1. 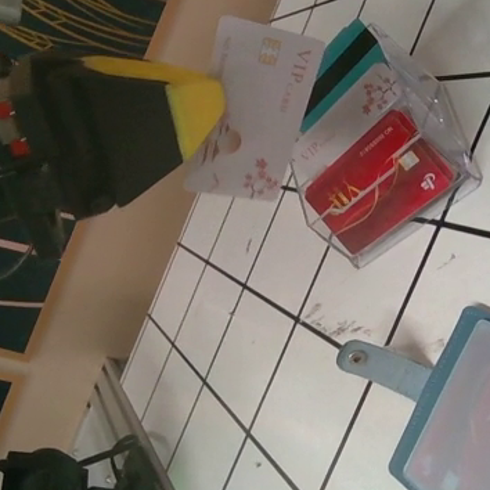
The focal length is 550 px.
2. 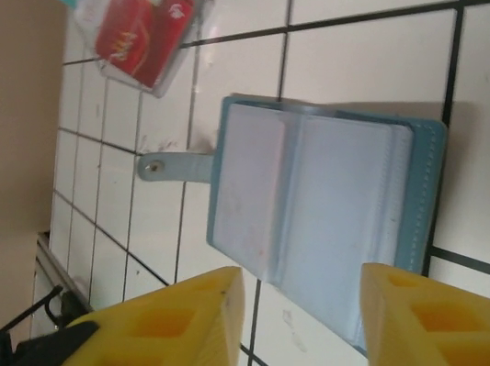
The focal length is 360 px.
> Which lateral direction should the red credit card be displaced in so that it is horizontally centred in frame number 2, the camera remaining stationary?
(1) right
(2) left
1
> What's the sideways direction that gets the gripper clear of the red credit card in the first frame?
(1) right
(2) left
2
